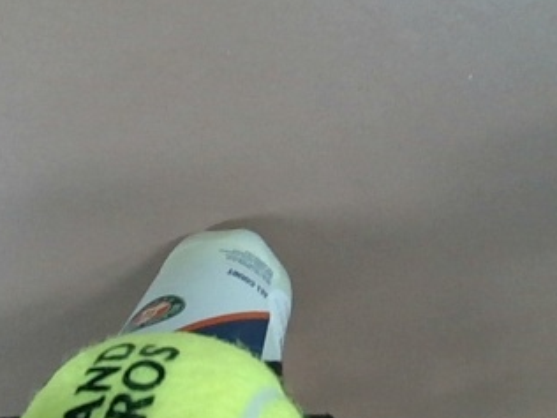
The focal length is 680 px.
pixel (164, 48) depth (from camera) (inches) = 15.0
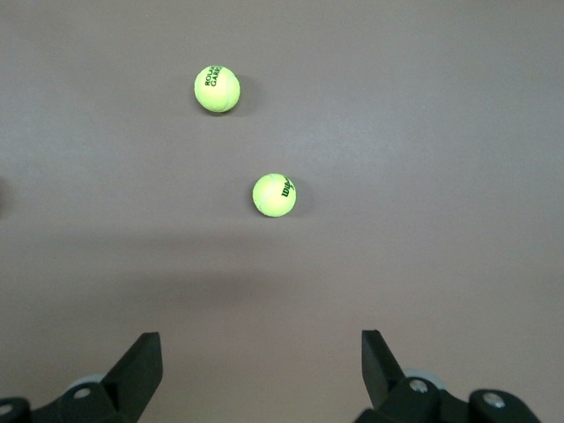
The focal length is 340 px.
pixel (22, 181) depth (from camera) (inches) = 22.4
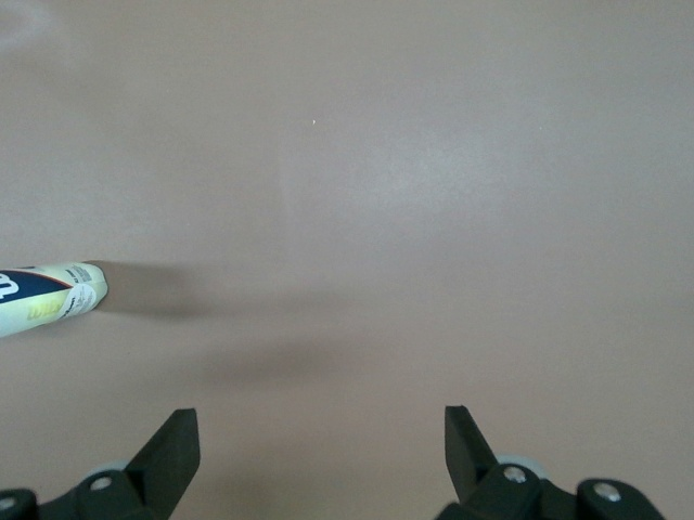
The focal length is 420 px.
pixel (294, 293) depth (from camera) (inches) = 23.9
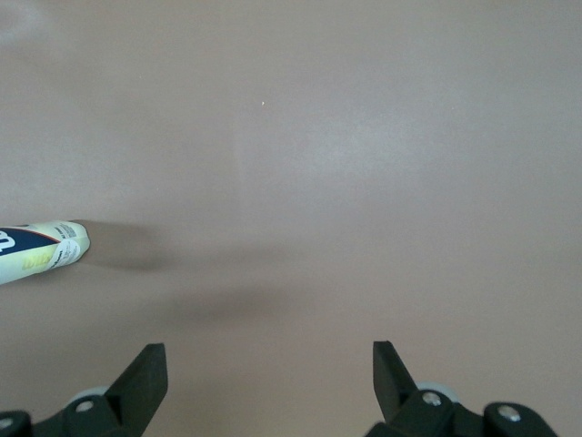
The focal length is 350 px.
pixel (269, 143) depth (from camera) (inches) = 23.3
